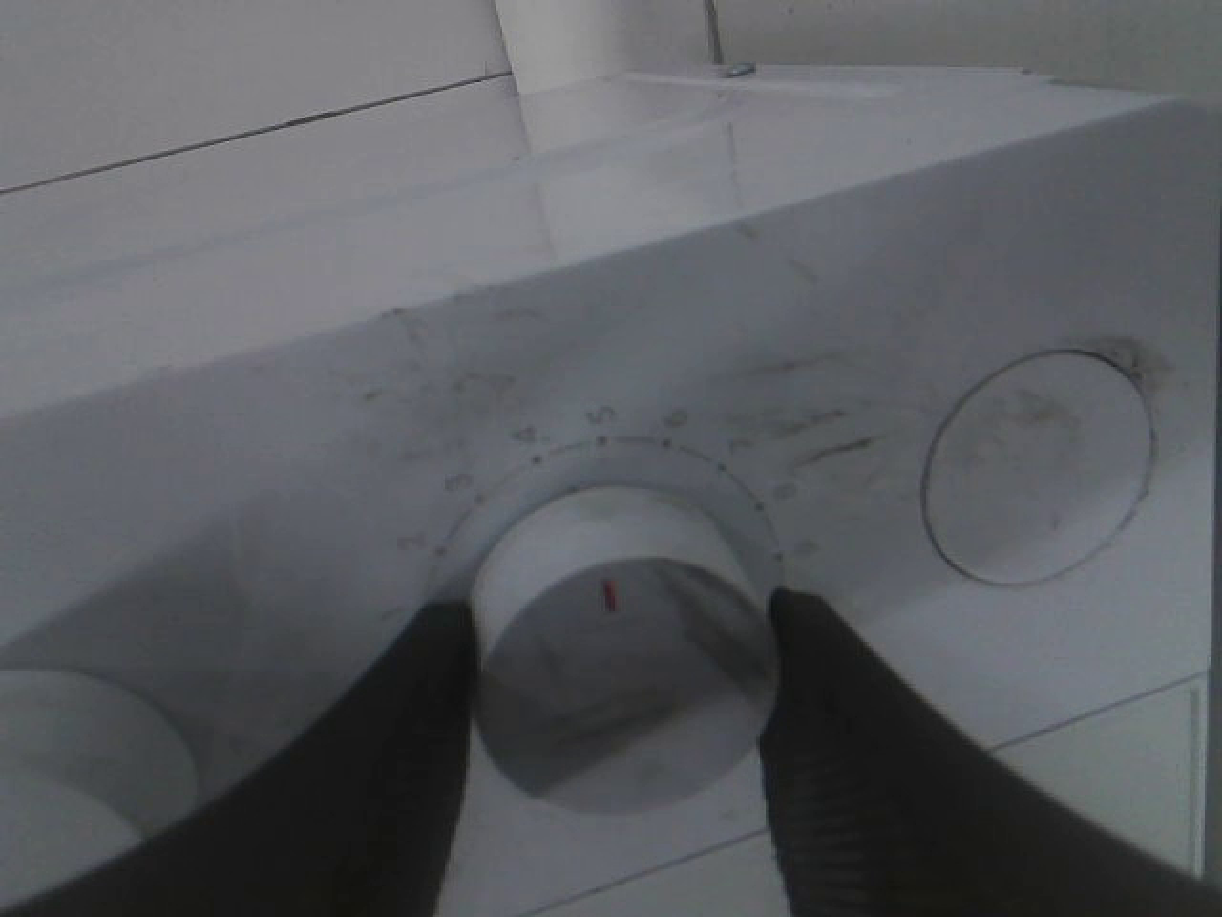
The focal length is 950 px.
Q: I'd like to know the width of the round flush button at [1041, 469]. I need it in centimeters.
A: 3.6
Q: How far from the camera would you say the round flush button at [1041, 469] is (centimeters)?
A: 13.6
